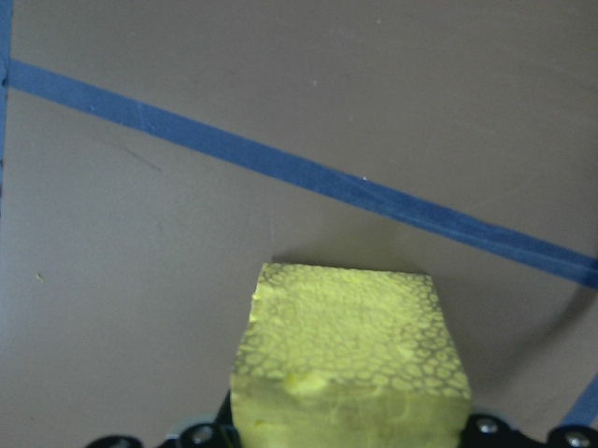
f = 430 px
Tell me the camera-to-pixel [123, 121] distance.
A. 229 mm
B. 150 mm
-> B
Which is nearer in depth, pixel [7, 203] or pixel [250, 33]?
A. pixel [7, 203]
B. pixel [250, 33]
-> B
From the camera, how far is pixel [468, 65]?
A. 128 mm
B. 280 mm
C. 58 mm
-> A
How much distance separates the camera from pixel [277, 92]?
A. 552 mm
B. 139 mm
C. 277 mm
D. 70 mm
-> B
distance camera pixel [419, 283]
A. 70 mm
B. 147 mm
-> B
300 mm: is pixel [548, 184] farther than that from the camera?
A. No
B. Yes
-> A
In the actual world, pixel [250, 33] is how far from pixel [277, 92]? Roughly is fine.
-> 20 mm
